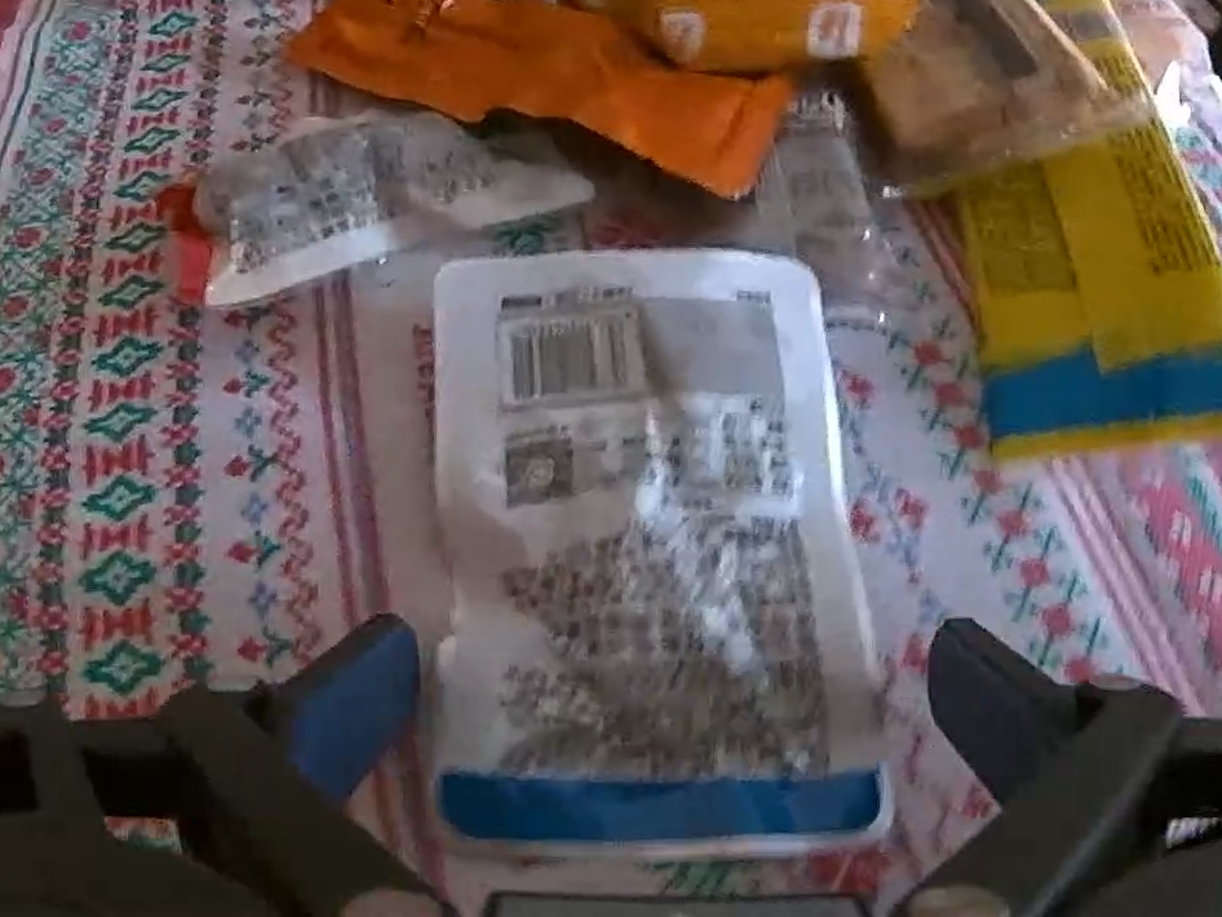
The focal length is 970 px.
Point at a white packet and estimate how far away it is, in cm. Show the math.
Location: (646, 518)
Opposite edges: (447, 560), (854, 552)
Span in the image = sqrt((854 - 447)**2 + (560 - 552)**2) = 407 px
Real span ~ 7.3 cm
Depth = focal length * real span / span in the image = 970 * 7.3 / 407 = 17.4 cm
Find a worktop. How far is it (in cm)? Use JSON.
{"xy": [39, 313], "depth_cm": 18.5}
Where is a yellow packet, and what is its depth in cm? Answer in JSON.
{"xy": [1114, 287], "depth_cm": 20.6}
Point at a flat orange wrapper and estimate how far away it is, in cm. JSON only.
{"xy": [544, 66], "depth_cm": 21.1}
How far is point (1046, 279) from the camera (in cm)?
21.3
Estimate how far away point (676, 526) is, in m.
0.169
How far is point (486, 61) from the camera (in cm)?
21.9
